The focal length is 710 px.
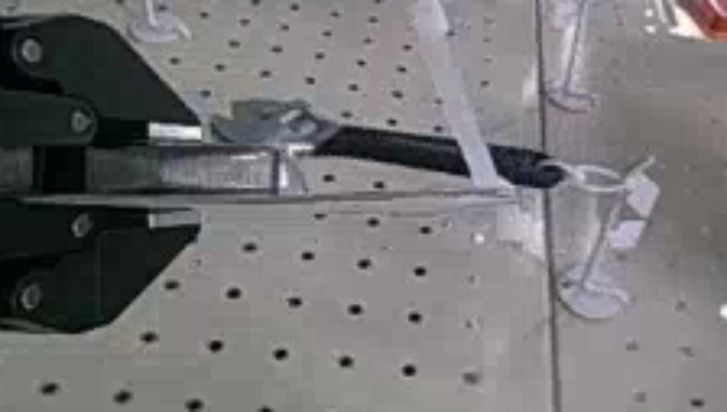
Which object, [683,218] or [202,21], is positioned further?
[202,21]

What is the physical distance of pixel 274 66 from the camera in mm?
477

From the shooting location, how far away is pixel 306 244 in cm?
37.2

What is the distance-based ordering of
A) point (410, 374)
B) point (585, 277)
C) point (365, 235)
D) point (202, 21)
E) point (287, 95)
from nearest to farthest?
1. point (410, 374)
2. point (585, 277)
3. point (365, 235)
4. point (287, 95)
5. point (202, 21)

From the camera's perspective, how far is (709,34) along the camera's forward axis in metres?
0.397

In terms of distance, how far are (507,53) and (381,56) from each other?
0.313 ft

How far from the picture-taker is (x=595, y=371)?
1.074 feet

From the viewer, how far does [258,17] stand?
51.7 centimetres

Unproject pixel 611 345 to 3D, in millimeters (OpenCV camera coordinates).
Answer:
(123, 70, 337)

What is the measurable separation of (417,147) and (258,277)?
111mm

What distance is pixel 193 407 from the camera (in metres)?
0.314

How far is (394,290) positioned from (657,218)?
6.59 inches

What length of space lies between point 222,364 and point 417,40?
287 millimetres

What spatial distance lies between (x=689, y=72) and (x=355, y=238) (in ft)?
1.022

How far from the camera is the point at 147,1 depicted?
19.19 inches

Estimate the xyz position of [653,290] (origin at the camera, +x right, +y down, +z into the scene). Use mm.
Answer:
(156, 46, 361)

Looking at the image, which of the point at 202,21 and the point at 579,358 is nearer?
the point at 579,358

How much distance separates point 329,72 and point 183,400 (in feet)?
0.793

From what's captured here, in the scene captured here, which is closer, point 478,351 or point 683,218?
point 478,351

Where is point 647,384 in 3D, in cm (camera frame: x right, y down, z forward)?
(13.6, 8.6, 32.2)

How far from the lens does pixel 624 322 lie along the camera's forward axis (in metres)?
0.346

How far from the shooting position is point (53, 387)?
1.038 ft

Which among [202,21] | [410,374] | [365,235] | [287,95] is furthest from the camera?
[202,21]
